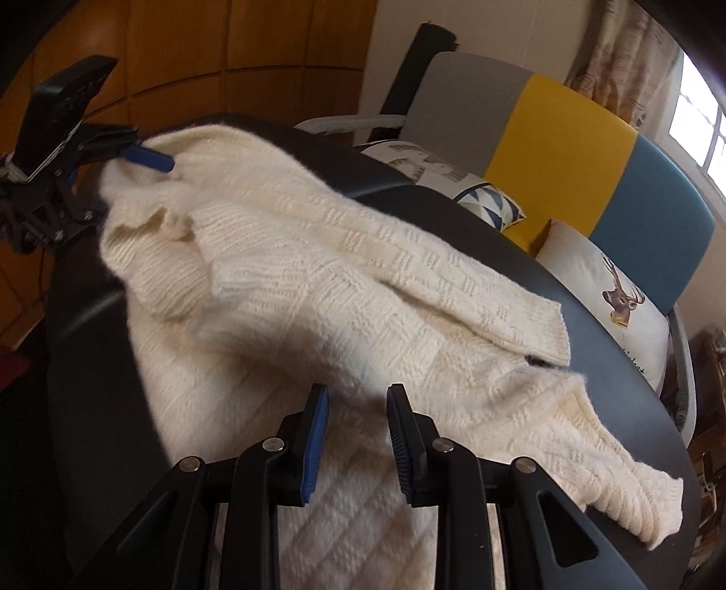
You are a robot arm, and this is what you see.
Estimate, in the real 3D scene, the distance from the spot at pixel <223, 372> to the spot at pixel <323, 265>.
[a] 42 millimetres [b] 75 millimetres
b
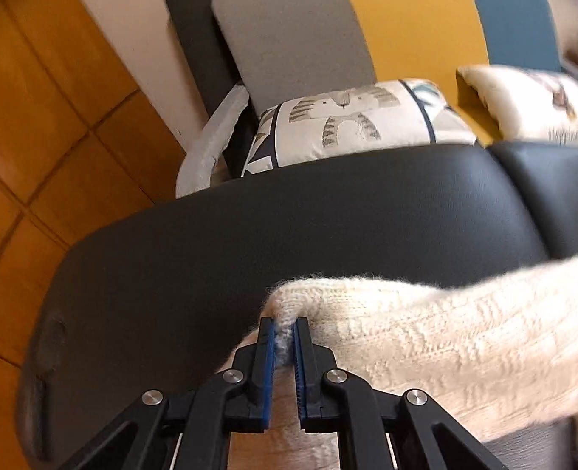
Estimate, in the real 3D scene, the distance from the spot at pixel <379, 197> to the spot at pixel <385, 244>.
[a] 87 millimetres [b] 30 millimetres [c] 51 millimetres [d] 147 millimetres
c
